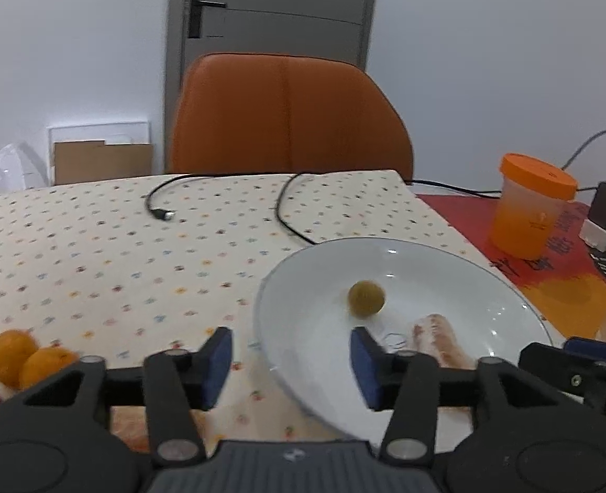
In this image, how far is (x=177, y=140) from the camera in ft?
1.750

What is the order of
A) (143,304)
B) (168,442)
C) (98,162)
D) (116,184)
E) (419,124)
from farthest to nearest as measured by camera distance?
(98,162) > (419,124) > (116,184) > (143,304) > (168,442)

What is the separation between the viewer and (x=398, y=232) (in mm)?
430

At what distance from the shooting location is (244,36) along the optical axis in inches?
57.37

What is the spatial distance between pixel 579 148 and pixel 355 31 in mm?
1199

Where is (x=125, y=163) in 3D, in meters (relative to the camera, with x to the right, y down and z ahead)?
(-0.746, -0.350, 1.501)

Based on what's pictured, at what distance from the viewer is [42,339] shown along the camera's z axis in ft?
0.745

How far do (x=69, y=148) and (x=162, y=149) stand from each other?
42.2 centimetres

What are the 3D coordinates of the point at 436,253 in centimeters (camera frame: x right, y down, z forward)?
(11.5, 0.6, 32.2)

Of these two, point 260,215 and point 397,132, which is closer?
point 260,215

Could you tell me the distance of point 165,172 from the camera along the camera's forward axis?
165.0cm

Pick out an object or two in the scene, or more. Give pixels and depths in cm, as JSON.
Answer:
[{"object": "white plate", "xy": [298, 292], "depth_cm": 27.4}, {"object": "small green fruit", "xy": [366, 297], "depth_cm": 27.6}]

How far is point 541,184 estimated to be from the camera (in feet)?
1.201

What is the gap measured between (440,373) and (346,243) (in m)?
0.224

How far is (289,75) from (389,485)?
0.725m

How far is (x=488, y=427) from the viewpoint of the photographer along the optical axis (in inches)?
2.43

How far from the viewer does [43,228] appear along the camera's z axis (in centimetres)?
34.7

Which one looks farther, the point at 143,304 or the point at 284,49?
the point at 284,49
